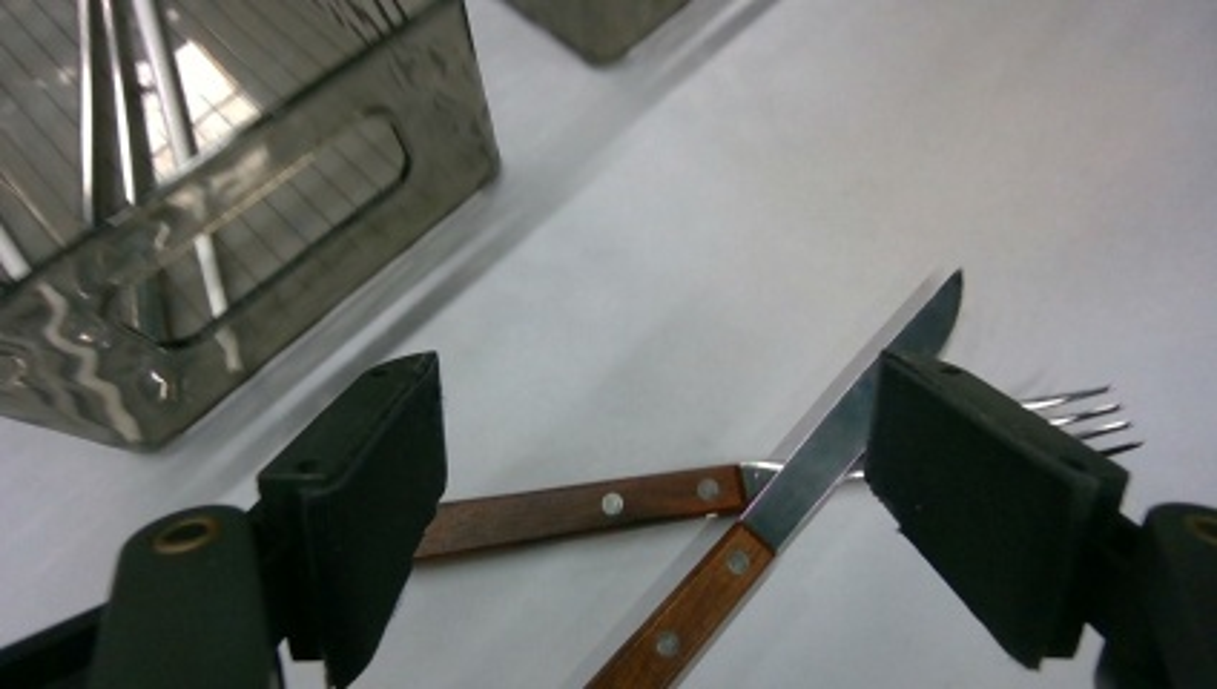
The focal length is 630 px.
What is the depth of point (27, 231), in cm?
21.6
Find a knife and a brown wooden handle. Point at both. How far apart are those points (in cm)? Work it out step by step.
Knife: pixel (822, 446), depth ≈ 17.9 cm
Brown wooden handle: pixel (503, 521), depth ≈ 17.1 cm
Offset across the image ≈ 9.2 cm
Depth offset = 17.9 - 17.1 = 0.8 cm
Total distance = √(offset across the image² + depth offset²) = √(9.2² + 0.8²) = 9.2 cm
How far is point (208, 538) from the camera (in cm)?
6.0
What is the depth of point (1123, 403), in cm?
18.9
